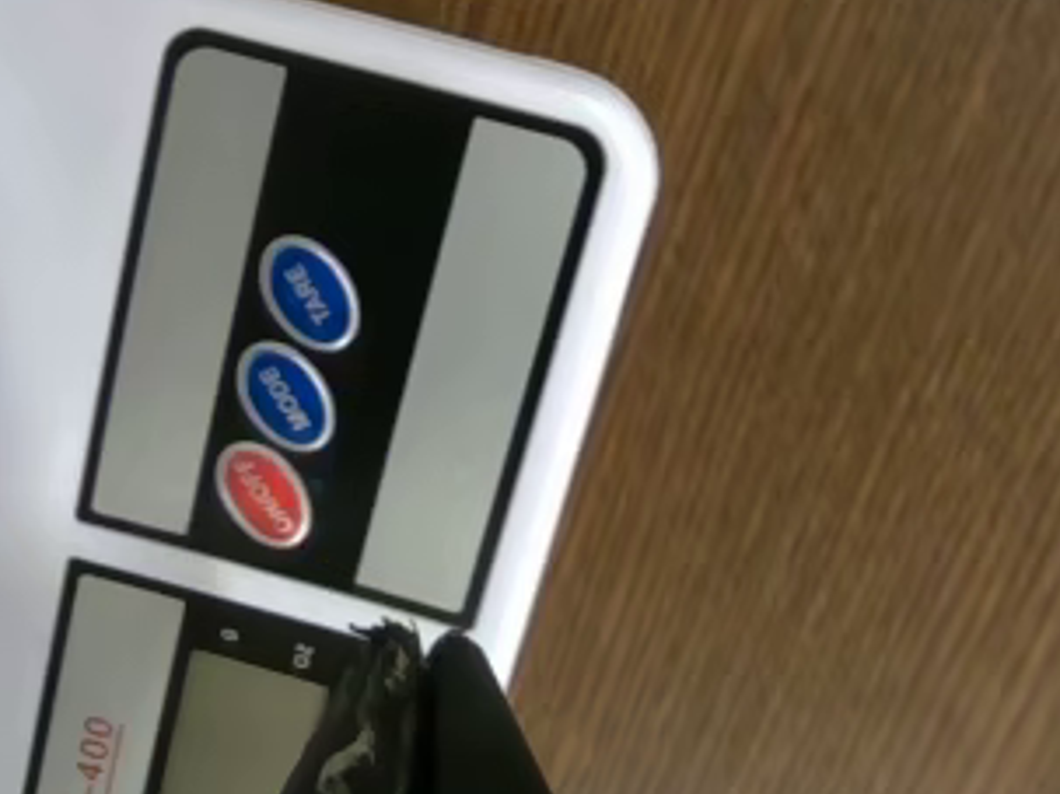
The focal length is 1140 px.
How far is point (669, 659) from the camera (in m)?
0.163
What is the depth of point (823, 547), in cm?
15.6
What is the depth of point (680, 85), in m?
0.150
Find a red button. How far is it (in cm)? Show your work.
Position in the image: (257, 484)
Edge pixels: (230, 445), (296, 544)
Apparent size = sqrt((296 - 230)^2 + (544 - 445)^2) = 119 px
Actual size ≈ 1.6 cm
Depth = focal length * actual size / apparent size = 1140 * 1.6 / 119 = 15.3 cm
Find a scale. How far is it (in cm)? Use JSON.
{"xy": [250, 215], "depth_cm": 14.5}
